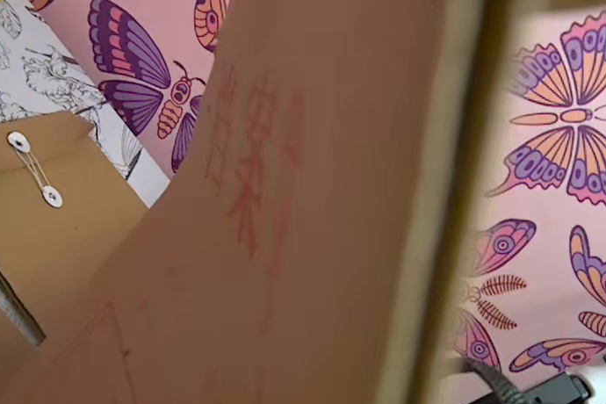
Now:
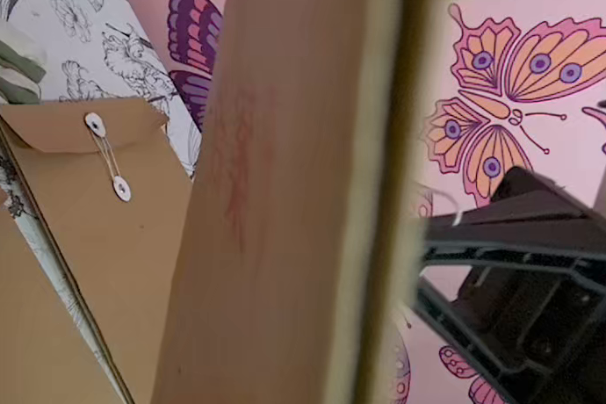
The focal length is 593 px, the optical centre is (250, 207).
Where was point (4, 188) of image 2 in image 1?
out of view
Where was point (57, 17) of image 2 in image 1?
out of view
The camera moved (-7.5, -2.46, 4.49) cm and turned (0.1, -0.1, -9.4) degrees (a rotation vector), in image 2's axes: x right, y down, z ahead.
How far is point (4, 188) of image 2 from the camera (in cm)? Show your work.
Same point in image 1: out of view, so can't triangulate
Depth by eye ≈ 45.1 cm
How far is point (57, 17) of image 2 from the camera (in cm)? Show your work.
Same point in image 1: out of view, so can't triangulate
Depth by eye ≈ 60.6 cm
